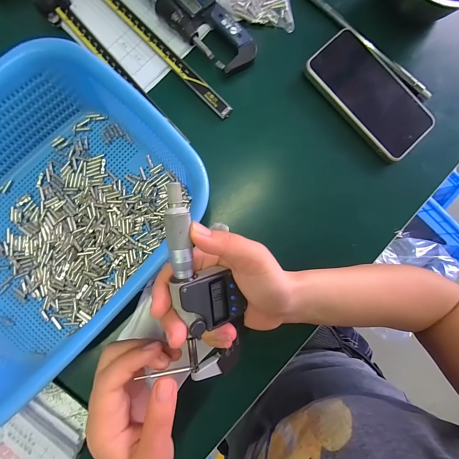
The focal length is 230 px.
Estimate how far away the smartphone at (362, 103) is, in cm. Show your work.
Edge pixels: (323, 45), (417, 144)
True span parallel to the image plane ≈ 15.7 cm
Span in the image = √((417 − 323)² + (144 − 45)²) = 137 px
Depth = focal length × true span / span in the image = 230 × 15.7 / 137 = 26.4 cm
